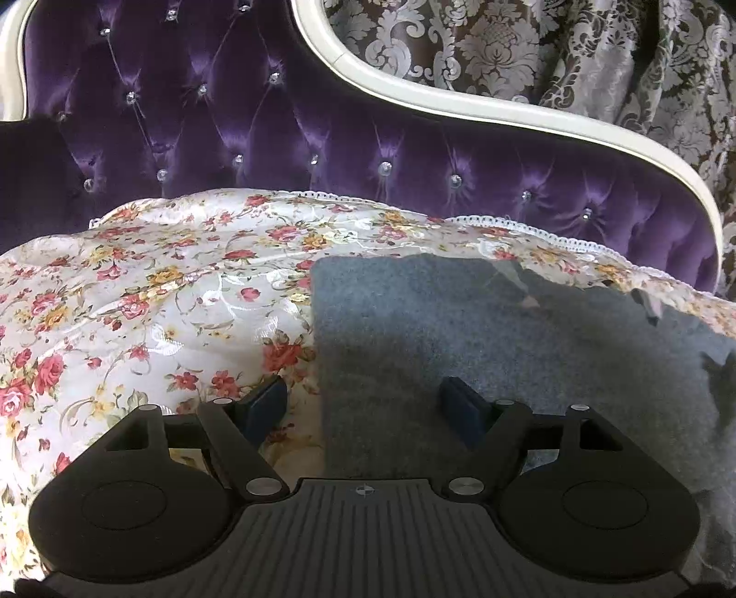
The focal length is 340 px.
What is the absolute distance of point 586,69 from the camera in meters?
0.299

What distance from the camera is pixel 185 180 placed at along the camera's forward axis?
1.209ft

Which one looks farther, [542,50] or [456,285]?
[542,50]

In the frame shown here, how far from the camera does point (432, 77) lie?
0.389 metres

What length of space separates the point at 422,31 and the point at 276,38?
0.191 m

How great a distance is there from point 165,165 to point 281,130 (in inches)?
6.11

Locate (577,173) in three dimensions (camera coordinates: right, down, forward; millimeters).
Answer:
(275, -172, 352)

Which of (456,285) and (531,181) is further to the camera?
(531,181)

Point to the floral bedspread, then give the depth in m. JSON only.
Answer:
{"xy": [152, 299], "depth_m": 0.178}

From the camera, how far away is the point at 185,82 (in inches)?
12.24

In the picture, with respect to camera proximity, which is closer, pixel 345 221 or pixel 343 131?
pixel 345 221

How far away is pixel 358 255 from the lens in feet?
0.851

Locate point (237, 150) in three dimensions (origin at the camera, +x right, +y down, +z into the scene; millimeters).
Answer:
(-154, -192, 369)

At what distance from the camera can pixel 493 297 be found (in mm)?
219

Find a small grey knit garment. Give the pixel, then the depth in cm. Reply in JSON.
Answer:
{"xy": [483, 336], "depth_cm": 18.1}

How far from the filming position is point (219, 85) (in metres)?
0.328

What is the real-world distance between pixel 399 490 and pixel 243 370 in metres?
0.105

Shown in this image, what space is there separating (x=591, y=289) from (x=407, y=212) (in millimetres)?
198

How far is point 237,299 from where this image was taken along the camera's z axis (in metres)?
0.190
